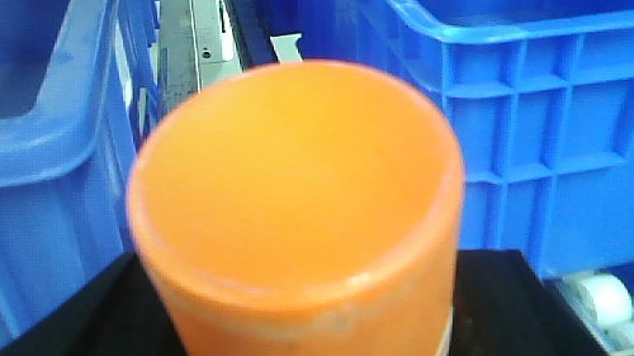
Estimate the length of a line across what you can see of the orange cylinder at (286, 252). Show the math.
Real size ≈ 4.0 cm
Opposite edges: (138, 252), (455, 252)
Size in the image = 455 - 138 = 317 px
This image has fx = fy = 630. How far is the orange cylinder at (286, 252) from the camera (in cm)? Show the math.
Depth = focal length · real size / size in the image = 630 · 4.0 / 317 = 7.9 cm
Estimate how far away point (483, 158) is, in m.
0.305
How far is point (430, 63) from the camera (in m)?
0.281
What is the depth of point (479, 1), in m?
0.703
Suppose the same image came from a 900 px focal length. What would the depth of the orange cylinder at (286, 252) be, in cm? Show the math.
Depth = focal length · real size / size in the image = 900 · 4.0 / 317 = 11.4 cm
